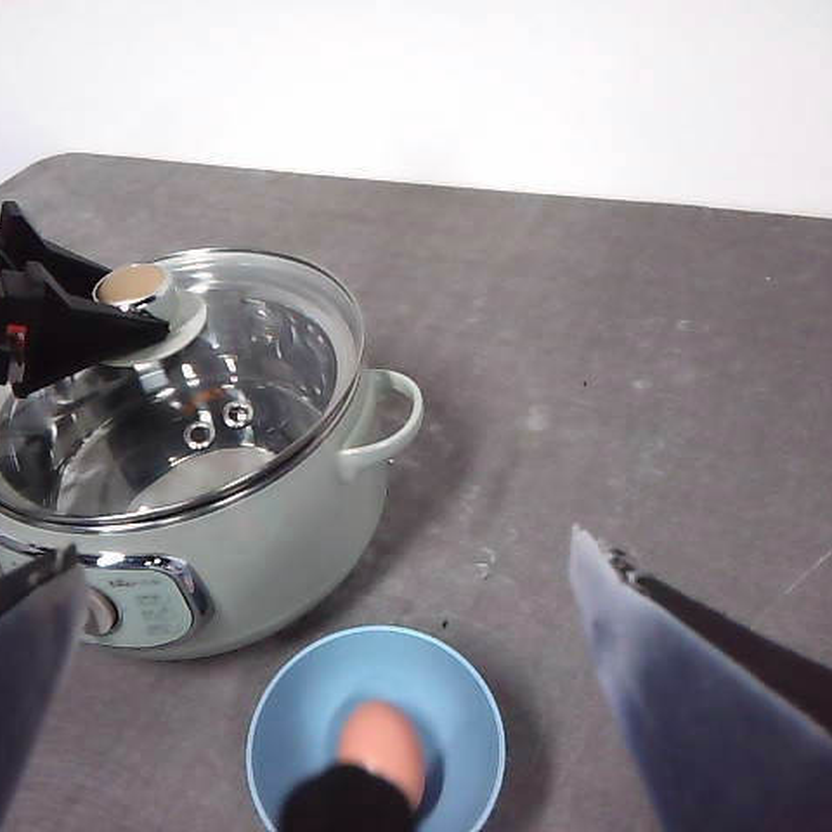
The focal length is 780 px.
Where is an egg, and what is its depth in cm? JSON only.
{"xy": [382, 744], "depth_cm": 37.6}
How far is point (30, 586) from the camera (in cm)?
10.8
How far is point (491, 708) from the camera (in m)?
0.369
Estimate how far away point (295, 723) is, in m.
0.394
